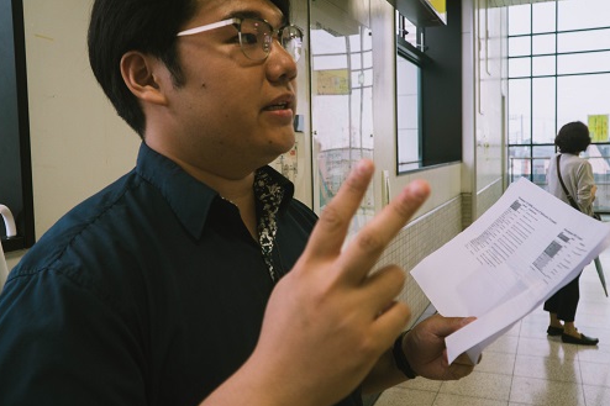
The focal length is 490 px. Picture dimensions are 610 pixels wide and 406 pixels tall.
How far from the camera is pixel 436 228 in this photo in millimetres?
4573

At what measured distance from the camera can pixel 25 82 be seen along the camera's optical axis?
1.12 m

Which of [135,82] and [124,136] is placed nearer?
[135,82]

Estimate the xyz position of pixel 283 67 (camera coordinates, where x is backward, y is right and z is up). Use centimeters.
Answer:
(-93, -4, 26)

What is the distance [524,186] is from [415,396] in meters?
2.37

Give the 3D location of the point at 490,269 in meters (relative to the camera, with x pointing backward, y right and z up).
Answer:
(-0.93, 0.35, -0.13)

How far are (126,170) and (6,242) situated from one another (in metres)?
0.39

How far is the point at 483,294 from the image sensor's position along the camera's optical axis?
91 cm

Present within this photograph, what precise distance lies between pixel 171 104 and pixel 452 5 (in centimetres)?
580

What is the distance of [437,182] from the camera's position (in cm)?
470

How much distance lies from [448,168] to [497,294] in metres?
4.57

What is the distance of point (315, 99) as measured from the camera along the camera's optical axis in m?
2.34

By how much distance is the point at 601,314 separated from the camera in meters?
4.29

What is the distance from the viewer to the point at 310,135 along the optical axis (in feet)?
7.61

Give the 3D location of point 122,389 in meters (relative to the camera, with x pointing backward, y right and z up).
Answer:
(-0.62, -0.23, -0.23)

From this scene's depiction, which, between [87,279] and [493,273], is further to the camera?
[493,273]

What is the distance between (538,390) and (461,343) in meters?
2.77

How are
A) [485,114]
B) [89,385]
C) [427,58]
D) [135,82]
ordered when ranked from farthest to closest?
1. [485,114]
2. [427,58]
3. [135,82]
4. [89,385]

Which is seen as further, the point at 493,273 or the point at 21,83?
the point at 21,83

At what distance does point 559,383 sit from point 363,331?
314cm

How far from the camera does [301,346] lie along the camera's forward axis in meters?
0.53

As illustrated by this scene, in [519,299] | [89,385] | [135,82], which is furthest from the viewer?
[135,82]

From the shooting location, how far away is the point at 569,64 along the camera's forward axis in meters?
11.4
